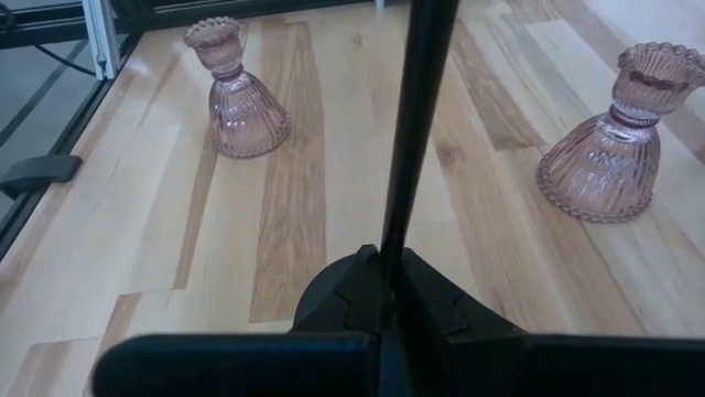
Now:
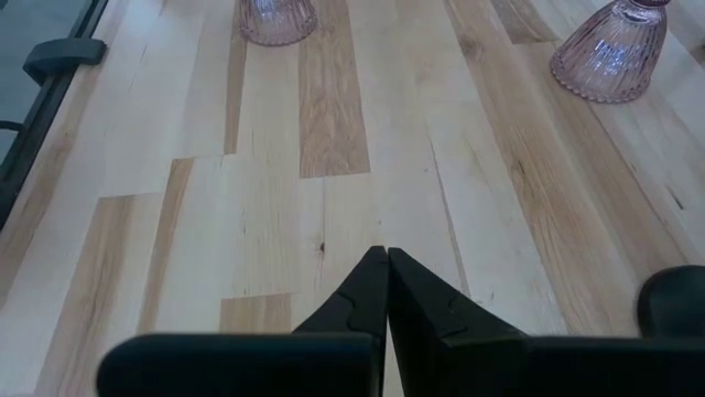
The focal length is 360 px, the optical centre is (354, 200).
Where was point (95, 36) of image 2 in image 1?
[73, 152]
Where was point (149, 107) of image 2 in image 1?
[108, 231]
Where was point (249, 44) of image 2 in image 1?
[219, 156]
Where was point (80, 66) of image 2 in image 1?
[52, 184]
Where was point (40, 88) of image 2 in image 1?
[9, 208]
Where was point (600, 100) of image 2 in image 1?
[595, 220]
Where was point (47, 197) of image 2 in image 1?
out of view
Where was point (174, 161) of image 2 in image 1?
[120, 297]
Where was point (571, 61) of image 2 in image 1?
[558, 173]
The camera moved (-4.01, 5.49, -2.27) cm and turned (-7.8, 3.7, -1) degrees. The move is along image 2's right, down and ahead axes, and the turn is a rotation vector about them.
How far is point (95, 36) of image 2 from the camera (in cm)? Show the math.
Match in image 1: (73, 152)
Lens distortion: small
With the camera's turn undone = (73, 152) rotated by (7.8, -3.7, 1) degrees = (26, 91)
Disparity in x = 26 - 95 = -69 px
Pixels from centre = 26 - 354 = -328 px
Depth = (focal length * move right - pixels from centre * move ahead) / disparity = (360 * (-4.01) - (-328) * (-2.27)) / (-69) = (-1443.6 - 744.56) / (-69) = -2188.16 / (-69) = 31.7 cm
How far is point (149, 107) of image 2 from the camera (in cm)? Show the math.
Match in image 1: (108, 231)
Lens distortion: small
With the camera's turn undone = (108, 231) rotated by (7.8, -3.7, 1) degrees = (73, 177)
Disparity in x = 73 - 149 = -76 px
Pixels from centre = 73 - 354 = -281 px
Depth = (focal length * move right - pixels from centre * move ahead) / disparity = (360 * (-4.01) - (-281) * (-2.27)) / (-76) = (-1443.6 - 637.87) / (-76) = -2081.47 / (-76) = 27.4 cm
